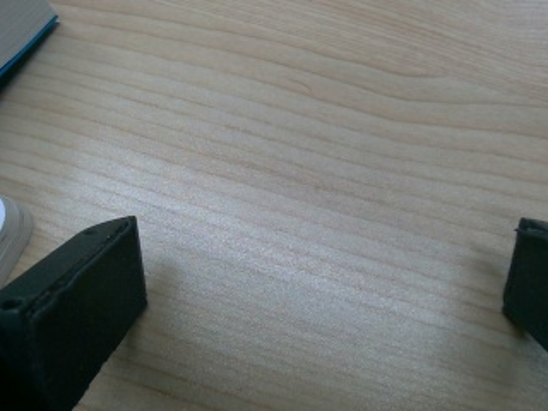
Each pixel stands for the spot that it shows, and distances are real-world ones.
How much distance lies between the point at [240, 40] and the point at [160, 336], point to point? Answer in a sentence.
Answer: The distance from the point at [240, 40] to the point at [160, 336] is 9.8 cm.
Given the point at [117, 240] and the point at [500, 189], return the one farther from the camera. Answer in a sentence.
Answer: Of the point at [117, 240] and the point at [500, 189], the one farther from the camera is the point at [500, 189].
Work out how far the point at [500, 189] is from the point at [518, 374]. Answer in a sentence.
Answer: The 3D distance between the point at [500, 189] and the point at [518, 374] comes to 4.9 cm.
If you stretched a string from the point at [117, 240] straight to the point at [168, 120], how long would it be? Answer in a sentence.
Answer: The point at [168, 120] lies at a distance from the point at [117, 240] of about 5.6 cm.
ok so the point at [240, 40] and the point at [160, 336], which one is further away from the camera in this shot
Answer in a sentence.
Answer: Between the point at [240, 40] and the point at [160, 336], the one lying at greater depth is the point at [240, 40].
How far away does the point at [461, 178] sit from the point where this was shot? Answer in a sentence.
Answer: The point at [461, 178] lies at roughly 10.6 cm from the camera.
